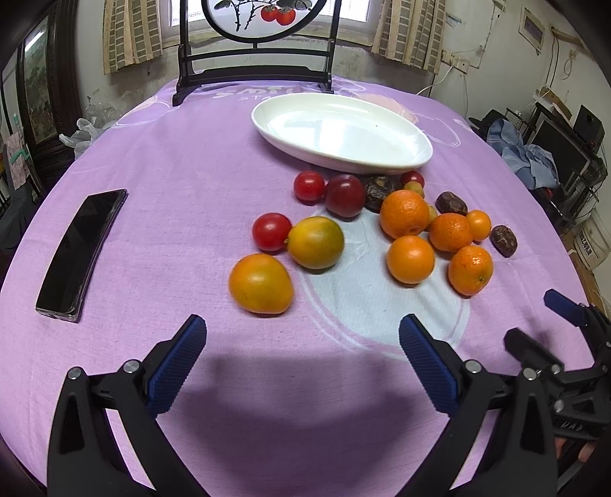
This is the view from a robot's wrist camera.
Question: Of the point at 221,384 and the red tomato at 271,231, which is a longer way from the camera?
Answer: red tomato at 271,231

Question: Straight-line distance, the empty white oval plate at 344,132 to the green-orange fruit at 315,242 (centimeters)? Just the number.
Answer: 23.8

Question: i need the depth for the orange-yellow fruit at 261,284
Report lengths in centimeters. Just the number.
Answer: 13.3

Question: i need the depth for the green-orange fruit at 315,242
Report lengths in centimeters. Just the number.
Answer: 15.6

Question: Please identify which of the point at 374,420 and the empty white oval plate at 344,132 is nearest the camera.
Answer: point at 374,420

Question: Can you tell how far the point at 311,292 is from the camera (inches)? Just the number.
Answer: 6.5

